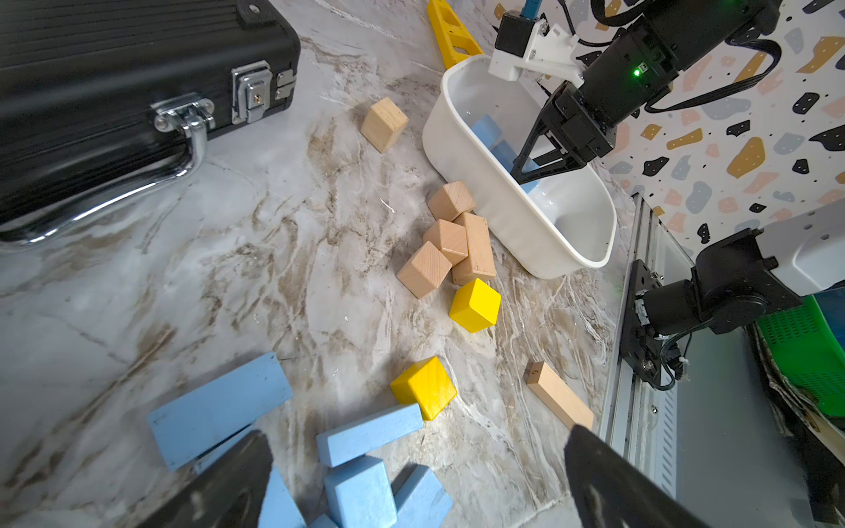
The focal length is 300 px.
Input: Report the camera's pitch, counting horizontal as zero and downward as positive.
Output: 50°
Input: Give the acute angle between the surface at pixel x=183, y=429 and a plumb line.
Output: 88°
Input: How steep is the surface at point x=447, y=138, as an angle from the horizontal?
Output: 82°
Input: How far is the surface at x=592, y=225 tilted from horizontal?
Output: 76°
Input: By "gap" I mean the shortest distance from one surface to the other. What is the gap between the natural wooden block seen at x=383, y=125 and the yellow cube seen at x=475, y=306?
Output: 0.145m
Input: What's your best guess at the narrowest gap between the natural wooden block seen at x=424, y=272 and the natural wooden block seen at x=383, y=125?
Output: 0.106m
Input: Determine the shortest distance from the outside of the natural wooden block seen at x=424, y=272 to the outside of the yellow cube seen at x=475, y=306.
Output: 0.022m
